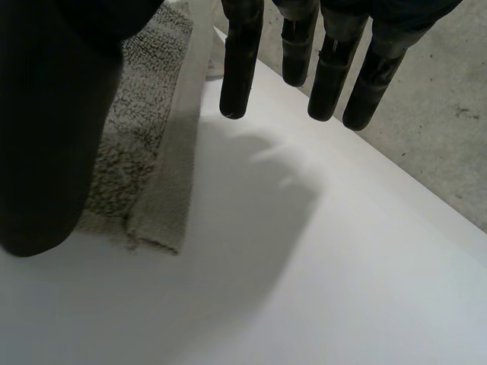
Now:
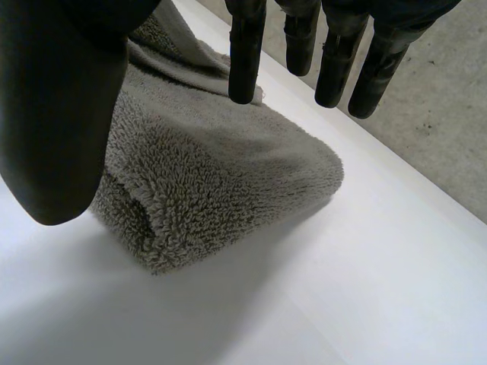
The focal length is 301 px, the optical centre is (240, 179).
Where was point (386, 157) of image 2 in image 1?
[278, 87]
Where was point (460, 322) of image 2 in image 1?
[344, 295]
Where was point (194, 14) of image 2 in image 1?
out of view
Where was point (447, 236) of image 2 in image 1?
[345, 178]
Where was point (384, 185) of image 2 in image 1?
[266, 117]
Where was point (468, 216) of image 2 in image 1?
[376, 156]
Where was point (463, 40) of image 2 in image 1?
out of view
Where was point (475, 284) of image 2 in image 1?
[373, 236]
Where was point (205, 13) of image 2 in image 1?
out of view
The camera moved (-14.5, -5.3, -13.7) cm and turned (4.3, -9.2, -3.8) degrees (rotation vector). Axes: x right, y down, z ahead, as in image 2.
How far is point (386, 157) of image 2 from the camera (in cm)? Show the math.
Match in image 1: (278, 87)
Lens distortion: small
Without the rotation = (278, 87) rotated by (-4.3, 9.2, 3.8) degrees = (333, 113)
Parallax in x = 333 - 386 = -53 px
Pixels from centre = 333 - 240 = 93 px
Depth = (focal length · move right - pixels from centre · move ahead) / parallax = (301 · (-14.5) - 93 · (-13.7)) / (-53) = (-4364.5 - (-1274.1)) / (-53) = -3090.4 / (-53) = 58.3 cm
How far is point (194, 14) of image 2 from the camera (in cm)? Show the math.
Match in image 1: out of view, so can't triangulate
Estimated depth ≈ 74.1 cm
